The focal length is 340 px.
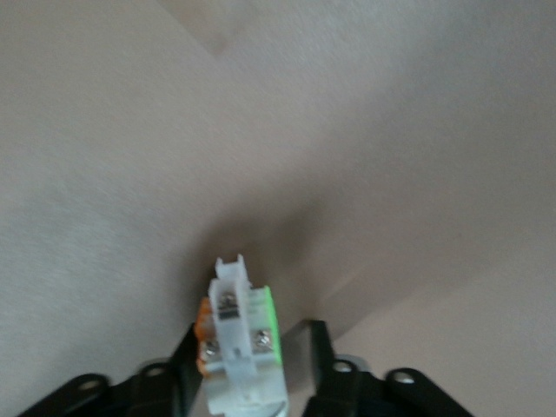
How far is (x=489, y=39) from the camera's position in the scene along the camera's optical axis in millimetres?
132

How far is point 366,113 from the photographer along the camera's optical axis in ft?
0.442

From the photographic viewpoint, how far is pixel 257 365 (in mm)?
119

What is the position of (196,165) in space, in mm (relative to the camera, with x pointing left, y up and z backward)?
(33, 19, -134)

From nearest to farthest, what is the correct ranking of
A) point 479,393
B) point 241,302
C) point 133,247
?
point 241,302 → point 133,247 → point 479,393

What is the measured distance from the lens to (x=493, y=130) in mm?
141

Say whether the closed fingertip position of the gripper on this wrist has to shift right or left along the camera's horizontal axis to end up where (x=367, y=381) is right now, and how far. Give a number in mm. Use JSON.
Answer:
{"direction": "right", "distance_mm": 40}

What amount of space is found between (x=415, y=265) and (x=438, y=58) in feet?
0.286

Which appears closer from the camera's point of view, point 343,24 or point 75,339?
point 343,24

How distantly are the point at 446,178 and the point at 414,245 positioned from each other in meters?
0.032

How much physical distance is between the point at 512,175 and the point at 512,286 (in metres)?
0.054

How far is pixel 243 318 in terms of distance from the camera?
11.5cm

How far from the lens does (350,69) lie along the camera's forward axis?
5.14 inches

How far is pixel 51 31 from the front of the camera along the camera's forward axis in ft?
0.391

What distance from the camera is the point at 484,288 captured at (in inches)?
6.23

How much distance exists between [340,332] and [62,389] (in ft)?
0.361

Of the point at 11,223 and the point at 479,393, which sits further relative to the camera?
the point at 479,393

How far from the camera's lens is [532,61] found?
0.445ft

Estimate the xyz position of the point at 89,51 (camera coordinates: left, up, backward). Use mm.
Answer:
(70, 59, -122)

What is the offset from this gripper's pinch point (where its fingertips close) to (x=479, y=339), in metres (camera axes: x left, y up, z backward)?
(-0.109, 0.000, 0.000)

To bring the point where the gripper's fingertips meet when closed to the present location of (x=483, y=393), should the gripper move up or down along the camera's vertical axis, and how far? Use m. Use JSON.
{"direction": "down", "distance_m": 0.031}

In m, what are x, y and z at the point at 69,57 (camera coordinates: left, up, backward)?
(0.077, 0.056, -0.122)

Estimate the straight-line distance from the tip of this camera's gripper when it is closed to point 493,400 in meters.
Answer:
0.127

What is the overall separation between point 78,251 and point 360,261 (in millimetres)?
119

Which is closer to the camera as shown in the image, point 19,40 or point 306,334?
point 19,40

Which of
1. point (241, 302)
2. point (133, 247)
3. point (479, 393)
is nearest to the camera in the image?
point (241, 302)

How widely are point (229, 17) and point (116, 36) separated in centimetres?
4.2
